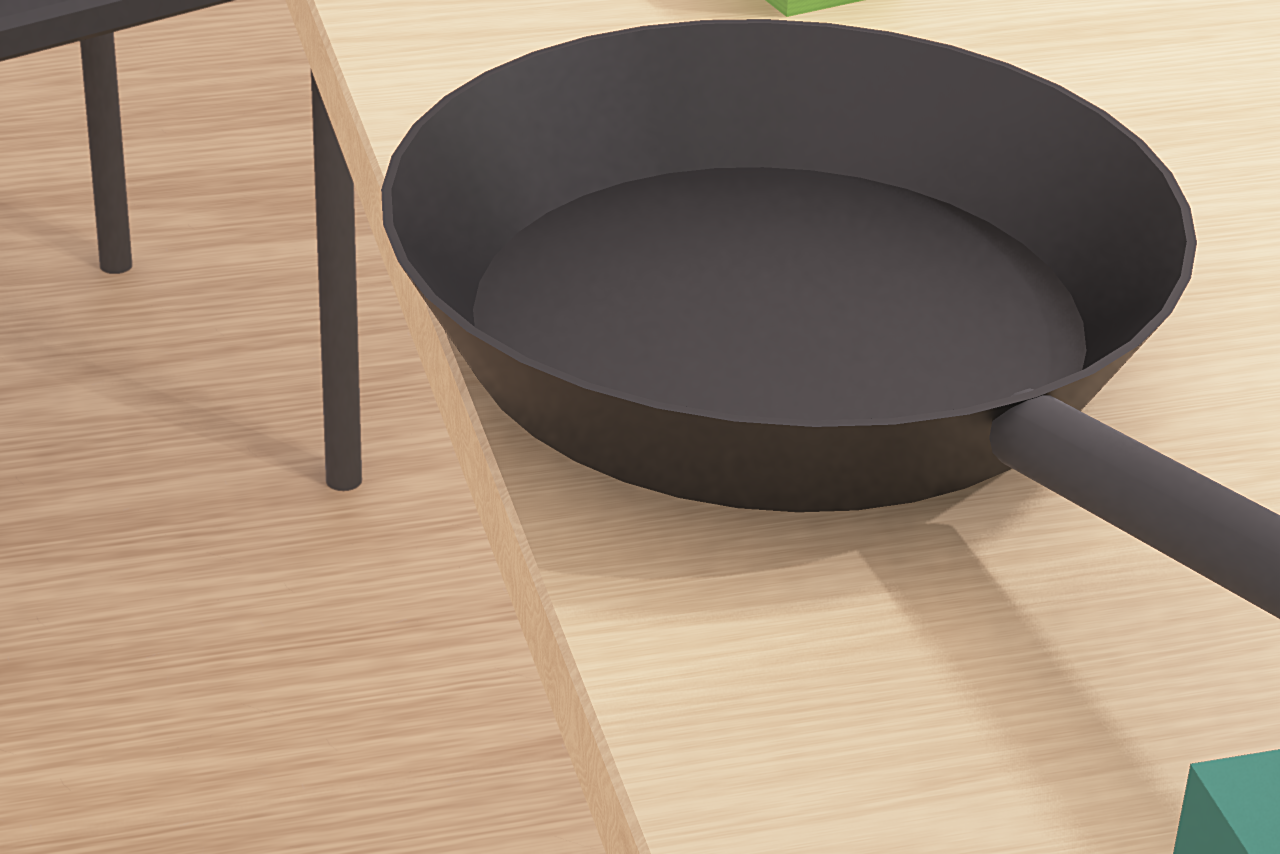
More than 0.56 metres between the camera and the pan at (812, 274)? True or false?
true
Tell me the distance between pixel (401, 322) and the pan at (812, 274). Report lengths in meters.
1.48
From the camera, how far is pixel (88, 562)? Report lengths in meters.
2.03
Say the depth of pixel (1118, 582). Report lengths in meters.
0.74
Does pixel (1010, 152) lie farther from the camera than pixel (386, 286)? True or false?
false
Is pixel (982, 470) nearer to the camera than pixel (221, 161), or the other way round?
pixel (982, 470)
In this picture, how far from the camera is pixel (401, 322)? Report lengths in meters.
2.32
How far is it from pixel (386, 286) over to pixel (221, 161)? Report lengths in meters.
0.27
